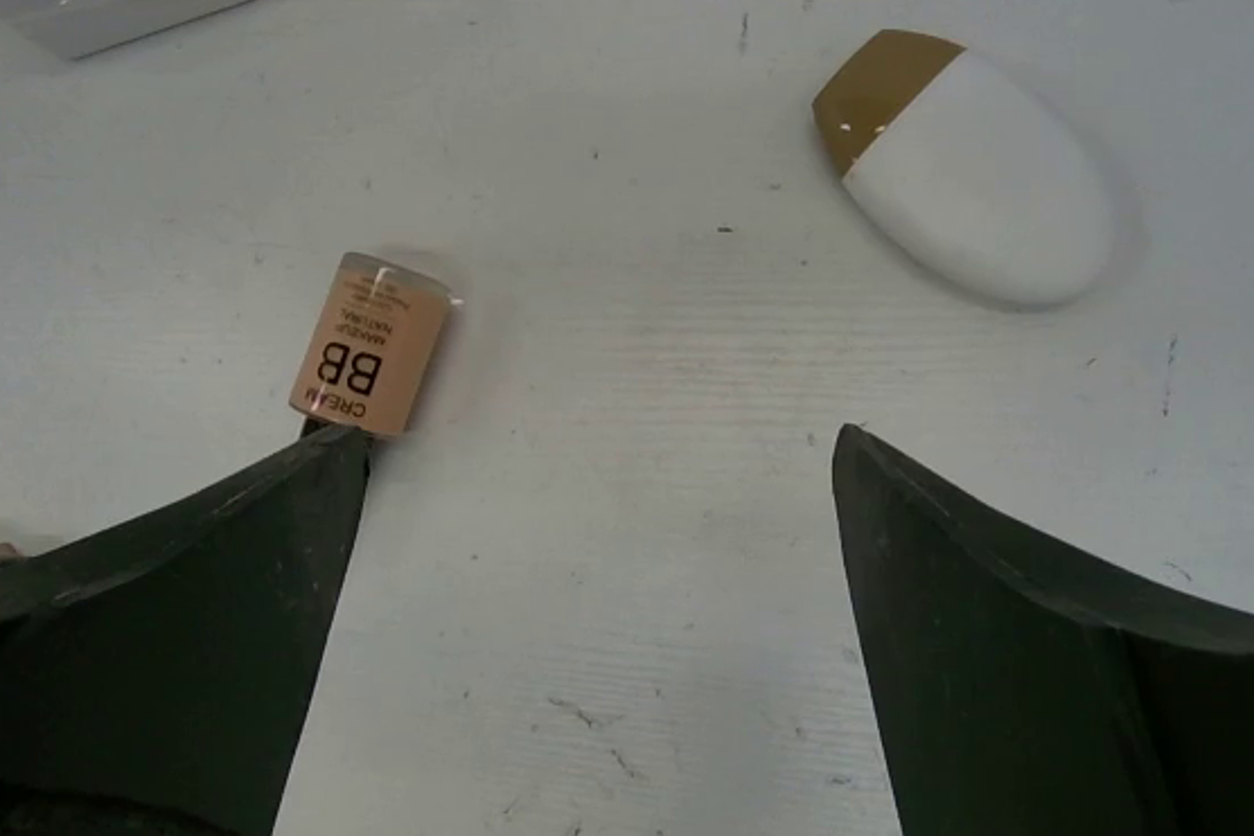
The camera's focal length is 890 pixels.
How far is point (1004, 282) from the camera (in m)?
0.271
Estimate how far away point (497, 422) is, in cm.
29.4
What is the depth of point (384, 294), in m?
0.269
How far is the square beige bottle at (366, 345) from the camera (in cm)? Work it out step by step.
Real size ~ 3.5 cm
Edges: (317, 327), (427, 368)
Size in the image = sqrt((427 - 317)**2 + (368 - 327)**2) = 117 px
Distance = focal length * real size / size in the image = 890 * 3.5 / 117 = 26.6 cm
